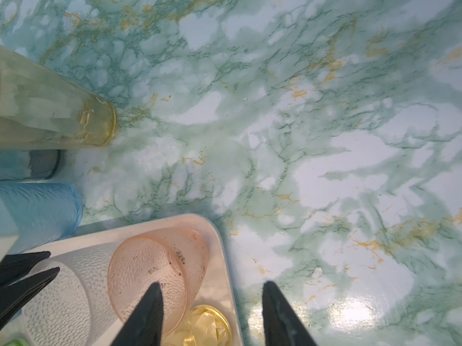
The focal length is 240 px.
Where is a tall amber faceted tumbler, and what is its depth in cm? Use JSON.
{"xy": [1, 103], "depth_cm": 17.5}
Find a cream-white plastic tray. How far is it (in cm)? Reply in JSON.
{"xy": [214, 294], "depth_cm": 25.0}
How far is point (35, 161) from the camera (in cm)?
31.9
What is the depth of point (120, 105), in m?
0.304
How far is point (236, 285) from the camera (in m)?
0.247
